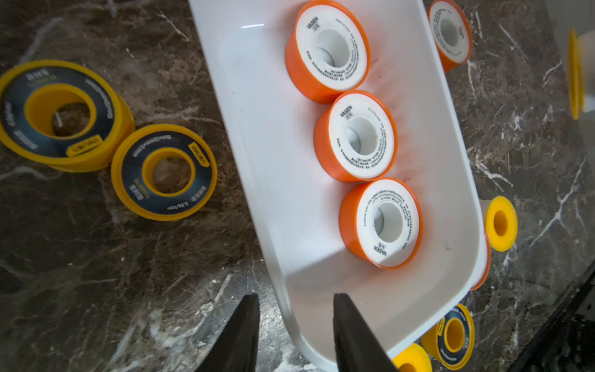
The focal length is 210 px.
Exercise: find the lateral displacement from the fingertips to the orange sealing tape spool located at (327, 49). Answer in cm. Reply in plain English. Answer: It comes to 2.8 centimetres to the right.
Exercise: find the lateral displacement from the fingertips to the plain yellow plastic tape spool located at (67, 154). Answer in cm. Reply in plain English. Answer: It comes to 12.3 centimetres to the left.
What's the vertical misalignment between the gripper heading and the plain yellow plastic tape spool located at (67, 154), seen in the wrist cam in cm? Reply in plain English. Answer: Looks like 5.1 centimetres up.
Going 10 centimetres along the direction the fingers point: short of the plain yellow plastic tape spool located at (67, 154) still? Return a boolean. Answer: False
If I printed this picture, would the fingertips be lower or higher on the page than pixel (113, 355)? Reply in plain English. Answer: The fingertips are higher in the picture.
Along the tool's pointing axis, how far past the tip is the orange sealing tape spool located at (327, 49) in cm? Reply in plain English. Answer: 14.6 centimetres in the pointing direction.
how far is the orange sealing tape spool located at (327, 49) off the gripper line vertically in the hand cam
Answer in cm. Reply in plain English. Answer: Estimate: 10.4 centimetres up.
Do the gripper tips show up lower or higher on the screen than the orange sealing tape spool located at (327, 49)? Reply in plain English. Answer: The gripper tips are lower in the image.
